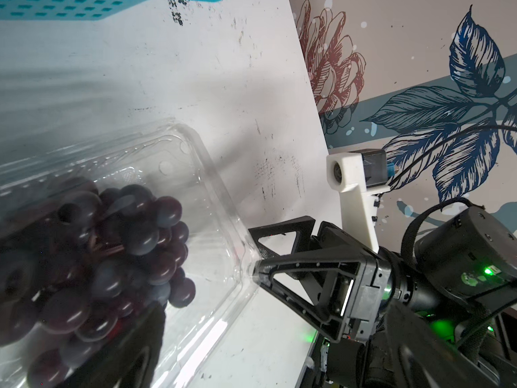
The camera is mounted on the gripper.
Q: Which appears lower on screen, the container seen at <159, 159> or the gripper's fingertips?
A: The gripper's fingertips.
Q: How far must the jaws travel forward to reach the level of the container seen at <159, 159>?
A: 12.7 centimeters.
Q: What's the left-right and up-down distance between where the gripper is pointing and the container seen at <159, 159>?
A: Left 10.2 centimeters, then up 1.4 centimeters.
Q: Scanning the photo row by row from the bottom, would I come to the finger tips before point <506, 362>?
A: No.
